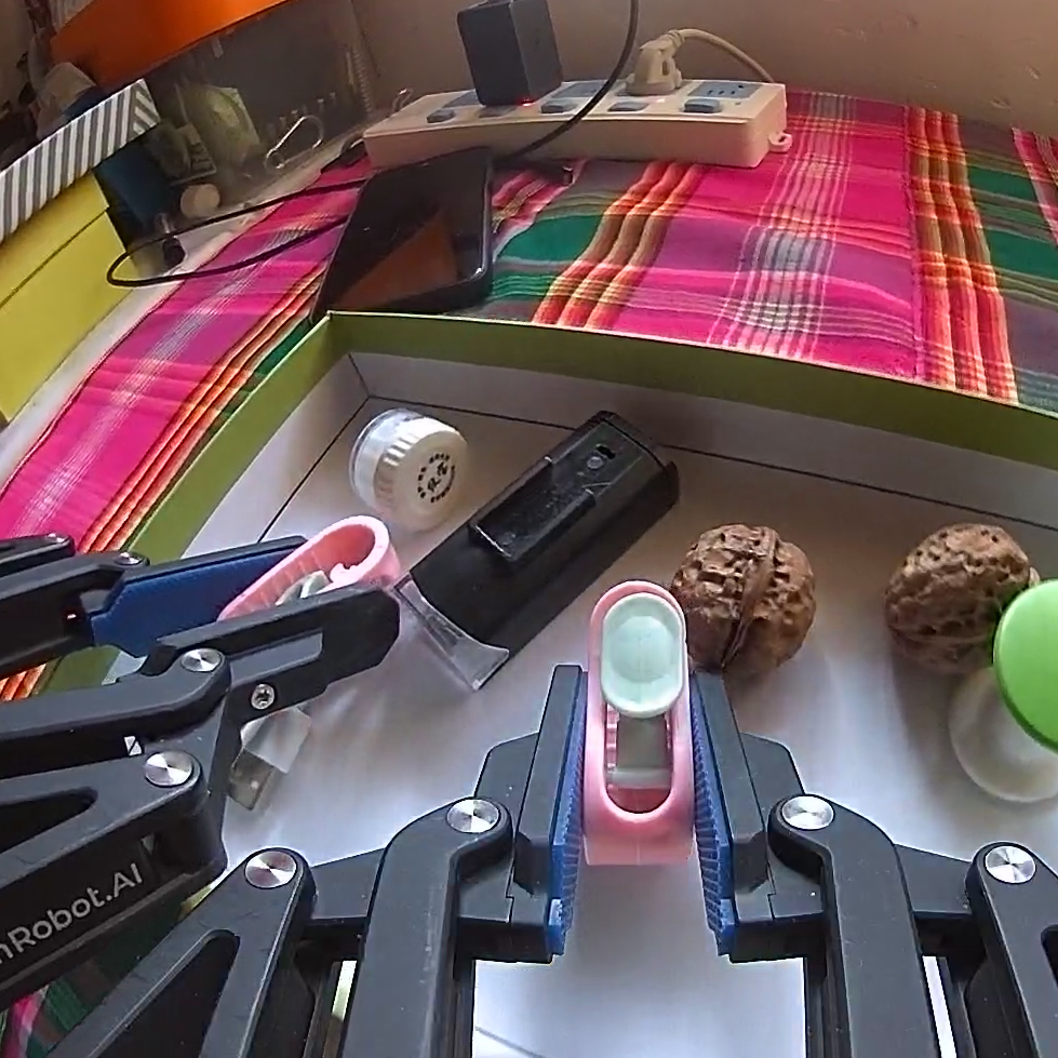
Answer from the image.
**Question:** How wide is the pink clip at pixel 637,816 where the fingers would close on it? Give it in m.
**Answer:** 0.017 m

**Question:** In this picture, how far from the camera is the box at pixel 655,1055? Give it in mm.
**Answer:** 89 mm

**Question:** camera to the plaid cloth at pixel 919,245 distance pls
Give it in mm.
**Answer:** 229 mm

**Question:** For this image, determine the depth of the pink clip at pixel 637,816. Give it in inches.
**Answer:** 3.8 in

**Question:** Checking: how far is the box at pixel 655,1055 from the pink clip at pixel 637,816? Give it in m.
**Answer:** 0.048 m

